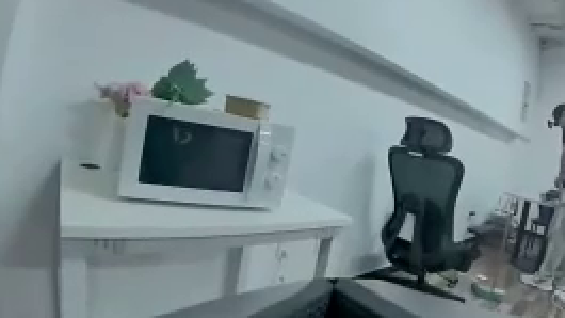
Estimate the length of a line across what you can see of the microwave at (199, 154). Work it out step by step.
Real size ~ 42.6 cm
Edge pixels: (122, 147), (288, 162)
Size in the image = sqrt((288 - 122)**2 + (162 - 147)**2) = 167 px
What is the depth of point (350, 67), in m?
1.779
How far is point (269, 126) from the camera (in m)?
0.853
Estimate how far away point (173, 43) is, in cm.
111.7
